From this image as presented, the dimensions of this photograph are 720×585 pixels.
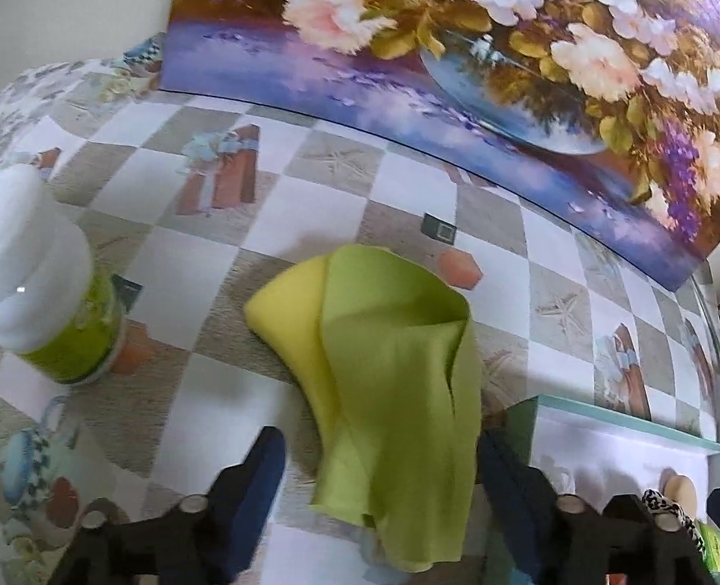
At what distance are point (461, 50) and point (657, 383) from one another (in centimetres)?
31.5

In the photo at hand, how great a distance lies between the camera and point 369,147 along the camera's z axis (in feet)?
0.900

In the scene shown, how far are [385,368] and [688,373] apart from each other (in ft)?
1.132

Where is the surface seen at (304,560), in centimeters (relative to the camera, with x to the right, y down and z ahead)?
(-2.6, 11.7, 12.6)

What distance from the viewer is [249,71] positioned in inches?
10.13

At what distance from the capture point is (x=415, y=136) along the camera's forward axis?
10.99 inches

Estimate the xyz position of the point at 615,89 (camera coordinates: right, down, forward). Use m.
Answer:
(0.198, -0.174, 0.202)

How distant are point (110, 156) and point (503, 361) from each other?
1.047ft

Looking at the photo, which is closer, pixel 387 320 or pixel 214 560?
pixel 214 560

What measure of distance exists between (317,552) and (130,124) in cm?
33.7

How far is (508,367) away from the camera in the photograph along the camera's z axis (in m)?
0.198

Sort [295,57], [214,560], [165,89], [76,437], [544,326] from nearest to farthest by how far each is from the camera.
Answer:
[214,560] < [76,437] < [544,326] < [295,57] < [165,89]

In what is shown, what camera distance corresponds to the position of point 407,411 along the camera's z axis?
121mm

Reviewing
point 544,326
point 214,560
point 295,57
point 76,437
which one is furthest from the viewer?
point 295,57

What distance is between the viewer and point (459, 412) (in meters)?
0.119

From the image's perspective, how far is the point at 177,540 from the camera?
0.186 ft

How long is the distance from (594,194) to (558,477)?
0.807ft

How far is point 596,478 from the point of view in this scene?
16.9cm

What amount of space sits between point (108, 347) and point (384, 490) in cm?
13.6

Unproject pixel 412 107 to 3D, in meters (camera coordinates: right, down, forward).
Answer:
(0.040, -0.150, 0.262)

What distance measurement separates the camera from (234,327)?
17.6 cm

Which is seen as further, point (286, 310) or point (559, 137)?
point (559, 137)

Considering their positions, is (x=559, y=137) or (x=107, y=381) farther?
(x=559, y=137)
